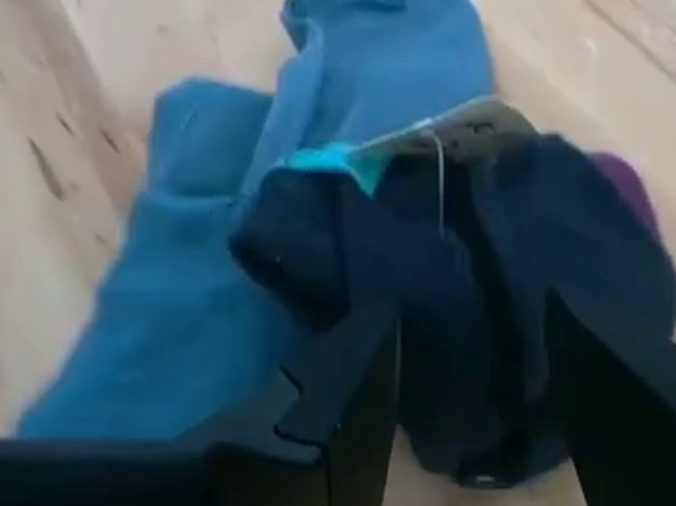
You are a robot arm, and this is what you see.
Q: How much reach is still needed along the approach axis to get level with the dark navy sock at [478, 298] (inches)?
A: 0.4 inches
